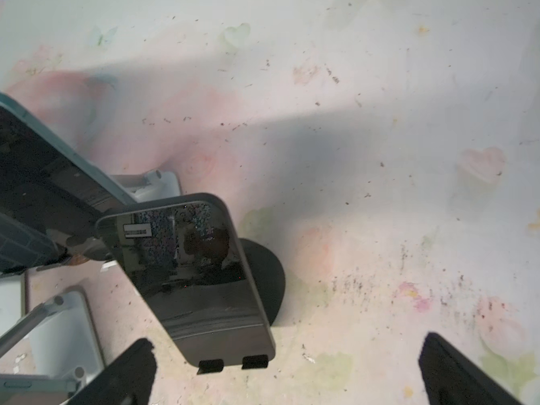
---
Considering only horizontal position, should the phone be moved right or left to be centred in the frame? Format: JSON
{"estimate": "right"}
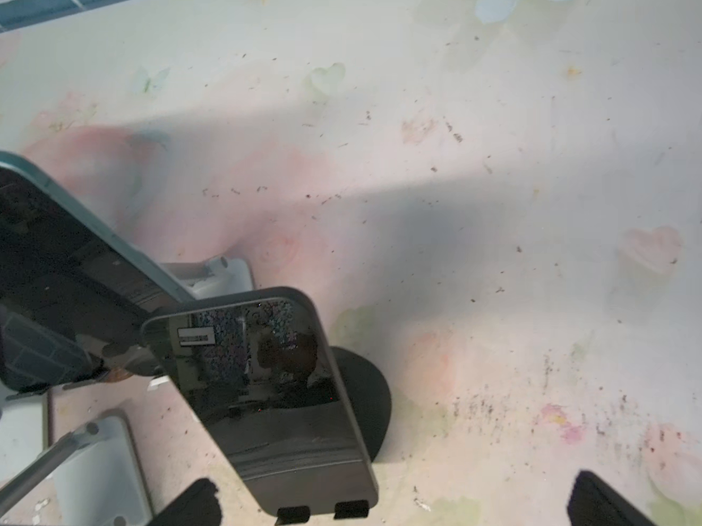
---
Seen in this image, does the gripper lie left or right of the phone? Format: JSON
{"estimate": "right"}
